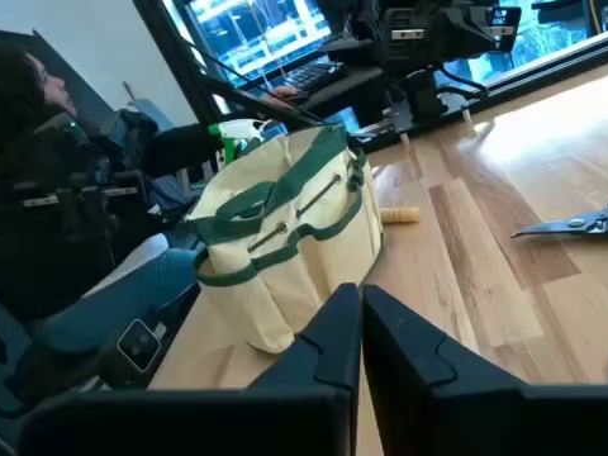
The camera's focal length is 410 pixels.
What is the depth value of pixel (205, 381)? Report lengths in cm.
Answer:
approx. 38.4 cm
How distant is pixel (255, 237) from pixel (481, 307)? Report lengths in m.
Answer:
approx. 0.181 m
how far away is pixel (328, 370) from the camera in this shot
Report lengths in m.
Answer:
approx. 0.062 m
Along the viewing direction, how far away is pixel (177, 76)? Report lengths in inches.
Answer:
approx. 28.0 in
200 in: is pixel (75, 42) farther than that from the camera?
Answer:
no
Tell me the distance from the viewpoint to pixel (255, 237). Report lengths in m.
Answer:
approx. 0.302 m
